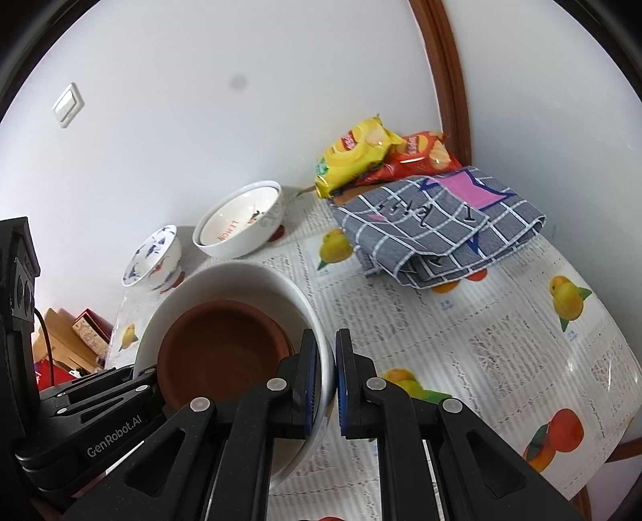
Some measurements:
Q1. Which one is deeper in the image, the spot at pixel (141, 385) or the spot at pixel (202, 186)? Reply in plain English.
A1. The spot at pixel (202, 186) is deeper.

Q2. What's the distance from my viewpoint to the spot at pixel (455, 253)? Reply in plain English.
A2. Estimated at 10.8 inches.

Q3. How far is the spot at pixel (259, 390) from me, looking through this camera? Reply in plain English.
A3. Depth: 2.9 inches.

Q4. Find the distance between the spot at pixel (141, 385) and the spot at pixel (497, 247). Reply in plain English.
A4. It's about 14.3 inches.

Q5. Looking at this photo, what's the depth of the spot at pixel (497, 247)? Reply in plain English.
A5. I'd say 10.0 inches.

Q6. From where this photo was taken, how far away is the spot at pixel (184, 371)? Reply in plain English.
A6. About 4.3 inches from the camera.

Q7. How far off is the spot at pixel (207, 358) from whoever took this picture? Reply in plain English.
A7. I'd say 4.6 inches.

